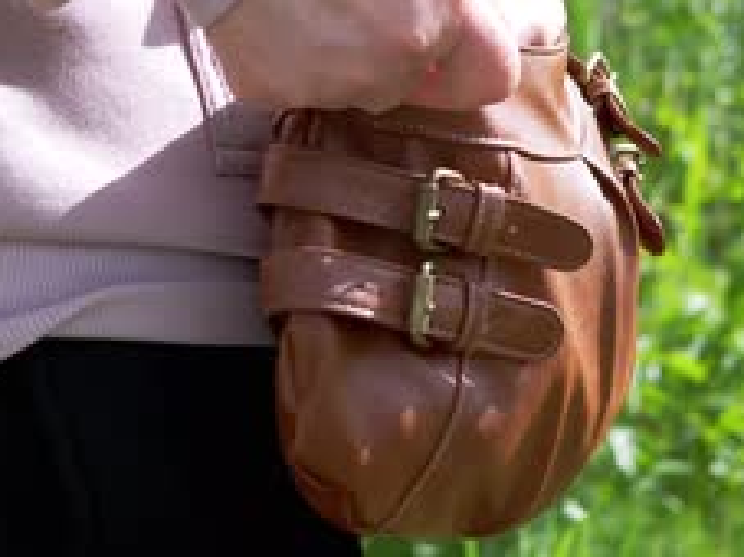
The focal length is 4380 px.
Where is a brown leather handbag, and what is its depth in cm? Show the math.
Location: (457, 296)
Opposite edges: (372, 532), (555, 47)
Size in pixels = √((555 - 372)² + (532 - 47)²) = 518 px
Actual size ≈ 19.3 cm
Depth = focal length × actual size / size in pixels = 4380 × 19.3 / 518 = 163.2 cm
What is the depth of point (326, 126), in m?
1.62
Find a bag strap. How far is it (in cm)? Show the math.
Location: (424, 208)
Opposite edges: (263, 168), (591, 247)
Size in pixels = √((591 - 263)² + (247 - 168)²) = 337 px
Actual size ≈ 12.5 cm
Depth = focal length × actual size / size in pixels = 4380 × 12.5 / 337 = 162.5 cm
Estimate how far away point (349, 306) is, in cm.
160.1
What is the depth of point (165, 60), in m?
1.64
